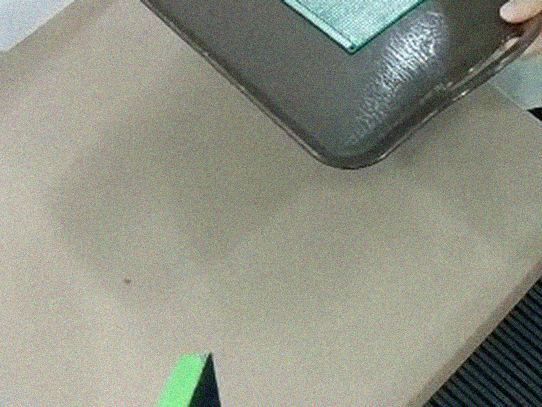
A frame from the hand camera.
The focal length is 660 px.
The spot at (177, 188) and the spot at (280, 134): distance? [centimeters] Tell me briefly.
It comes to 11.9 cm.
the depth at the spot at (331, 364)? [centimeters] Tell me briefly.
57.2 cm, roughly.
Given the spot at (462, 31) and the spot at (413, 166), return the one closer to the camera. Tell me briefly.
Closer: the spot at (462, 31)
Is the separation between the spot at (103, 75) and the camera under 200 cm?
yes
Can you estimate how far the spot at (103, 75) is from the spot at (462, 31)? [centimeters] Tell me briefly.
43.7 cm
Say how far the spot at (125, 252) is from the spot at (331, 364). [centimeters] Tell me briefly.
My estimate is 23.4 cm.
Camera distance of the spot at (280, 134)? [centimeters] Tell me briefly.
67.5 cm, roughly.
